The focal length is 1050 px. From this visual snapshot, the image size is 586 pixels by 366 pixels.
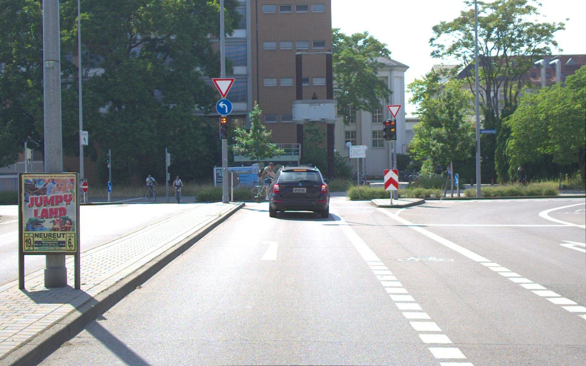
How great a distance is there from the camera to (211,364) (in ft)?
26.4

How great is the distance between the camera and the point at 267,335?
31.1ft

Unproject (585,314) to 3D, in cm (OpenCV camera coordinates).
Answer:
(307, 140, 1091)

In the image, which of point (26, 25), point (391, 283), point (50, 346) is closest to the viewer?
point (50, 346)

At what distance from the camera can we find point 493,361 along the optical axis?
8347 mm

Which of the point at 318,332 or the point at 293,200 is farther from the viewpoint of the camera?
the point at 293,200

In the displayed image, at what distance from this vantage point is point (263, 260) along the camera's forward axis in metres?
16.5

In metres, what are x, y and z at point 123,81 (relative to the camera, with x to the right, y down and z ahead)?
(-12.15, -7.04, 75.99)

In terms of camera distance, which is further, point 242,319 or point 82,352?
point 242,319

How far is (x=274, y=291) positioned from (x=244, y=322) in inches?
97.7

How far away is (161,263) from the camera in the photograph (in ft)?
48.0

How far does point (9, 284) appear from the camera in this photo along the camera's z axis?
12815 millimetres

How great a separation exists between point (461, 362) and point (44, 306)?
4.17 meters

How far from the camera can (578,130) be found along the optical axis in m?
66.0

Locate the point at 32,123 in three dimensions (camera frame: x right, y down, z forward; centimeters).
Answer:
(-1886, -406, 7640)

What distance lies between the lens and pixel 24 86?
74191 mm

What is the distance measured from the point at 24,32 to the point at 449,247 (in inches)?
2394

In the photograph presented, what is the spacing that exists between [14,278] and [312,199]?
16172mm

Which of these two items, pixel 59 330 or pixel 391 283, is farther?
pixel 391 283

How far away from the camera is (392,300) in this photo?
1192 cm

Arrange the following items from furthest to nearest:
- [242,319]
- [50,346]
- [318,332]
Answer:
[242,319] → [318,332] → [50,346]

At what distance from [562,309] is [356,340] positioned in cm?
326

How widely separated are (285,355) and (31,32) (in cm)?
7004
